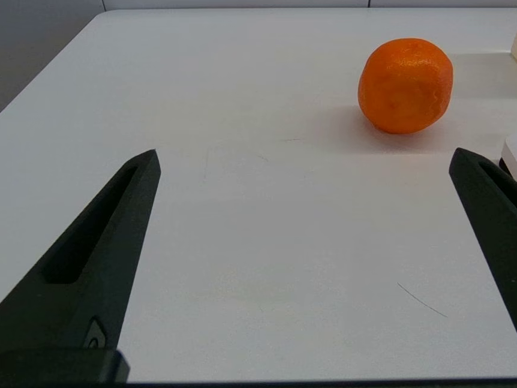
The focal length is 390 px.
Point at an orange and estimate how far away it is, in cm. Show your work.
Pixel: (407, 77)
Opposite edges: (405, 38), (405, 133)
Apparent size = 133 - 38 = 95 px
True size ~ 7.5 cm
Depth = focal length * true size / apparent size = 390 * 7.5 / 95 = 30.8 cm
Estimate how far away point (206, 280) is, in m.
0.228
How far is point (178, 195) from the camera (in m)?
0.282
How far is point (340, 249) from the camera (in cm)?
24.5
